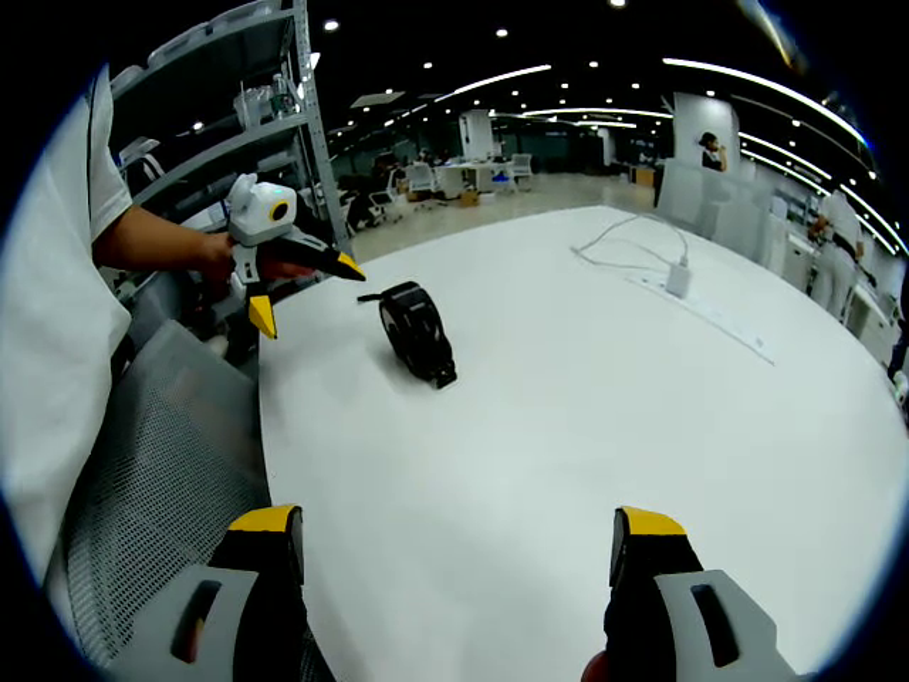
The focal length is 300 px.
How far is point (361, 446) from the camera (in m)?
0.249
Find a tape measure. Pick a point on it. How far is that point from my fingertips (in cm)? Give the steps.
Where the fingertips would meet: at (466, 498), depth: about 12.5 cm
Tape measure: at (408, 313), depth: about 27.1 cm
Ahead = object depth - fingertip depth = 27.1 - 12.5 = 14.6 cm
Right of the fingertips: about -4.9 cm
Down from the fingertips: about -10.6 cm
Distance = sqrt(ahead^2 + right^2 + down^2) = sqrt(14.6^2 + (-4.9)^2 + (-10.6)^2) = 18.7 cm
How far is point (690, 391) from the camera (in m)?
0.247
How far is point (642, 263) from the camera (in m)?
0.499
